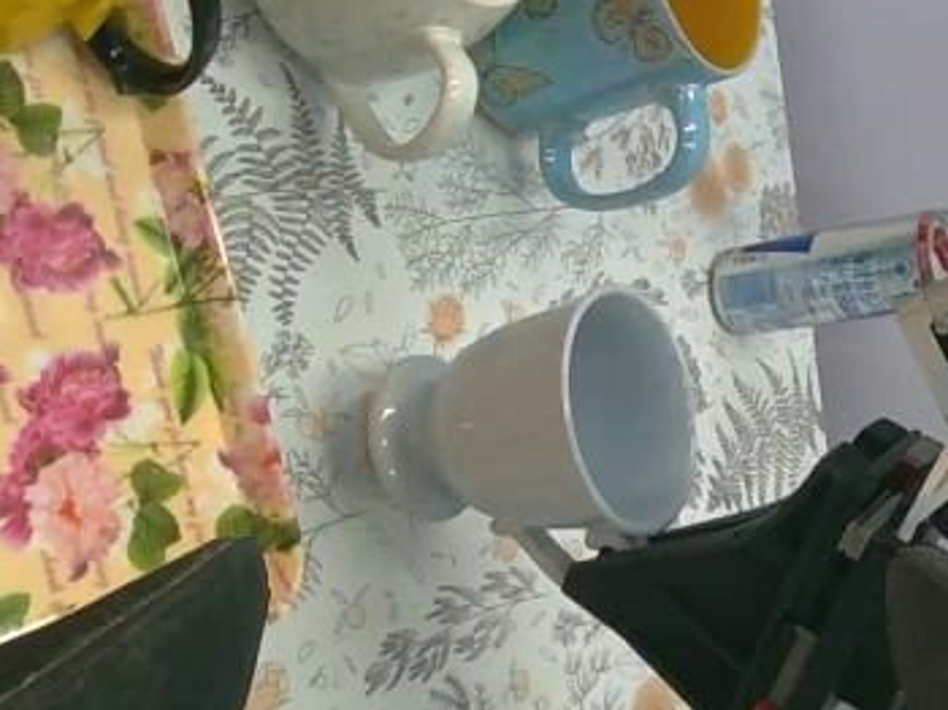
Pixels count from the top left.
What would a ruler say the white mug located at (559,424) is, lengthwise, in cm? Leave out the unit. 12.5
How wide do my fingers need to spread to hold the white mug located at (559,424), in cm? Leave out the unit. 7.2
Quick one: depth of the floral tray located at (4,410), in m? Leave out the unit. 0.313
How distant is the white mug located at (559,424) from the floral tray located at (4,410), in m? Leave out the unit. 0.165
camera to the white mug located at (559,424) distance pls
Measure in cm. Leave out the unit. 32.3
